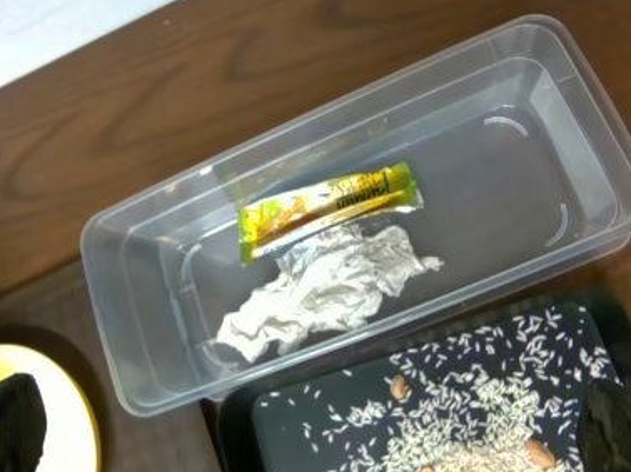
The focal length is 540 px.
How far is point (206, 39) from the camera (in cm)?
47.7
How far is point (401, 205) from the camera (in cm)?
38.1
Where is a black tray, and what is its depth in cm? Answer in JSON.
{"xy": [593, 309], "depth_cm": 35.4}
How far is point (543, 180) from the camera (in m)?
0.373
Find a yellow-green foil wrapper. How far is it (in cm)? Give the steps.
Pixel: (292, 214)
Opposite edges: (240, 235), (413, 180)
Size in the image = √((413 - 240)² + (235 - 180)²) = 182 px
Actual size ≈ 13.1 cm
Distance = focal length × actual size / size in the image = 540 × 13.1 / 182 = 38.9 cm
